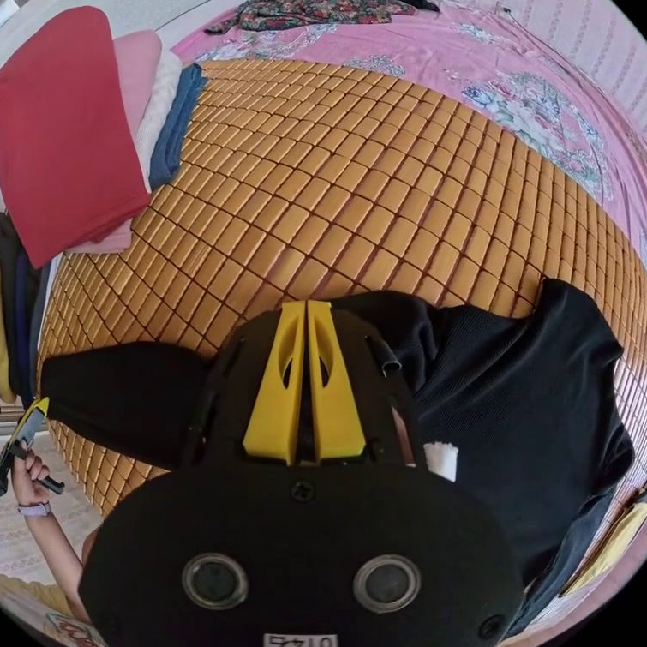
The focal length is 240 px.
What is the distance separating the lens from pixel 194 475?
0.05 meters

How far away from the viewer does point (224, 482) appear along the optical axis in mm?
47

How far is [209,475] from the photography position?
0.05 metres

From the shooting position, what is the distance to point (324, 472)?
5.1 centimetres

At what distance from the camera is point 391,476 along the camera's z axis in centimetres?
5.0
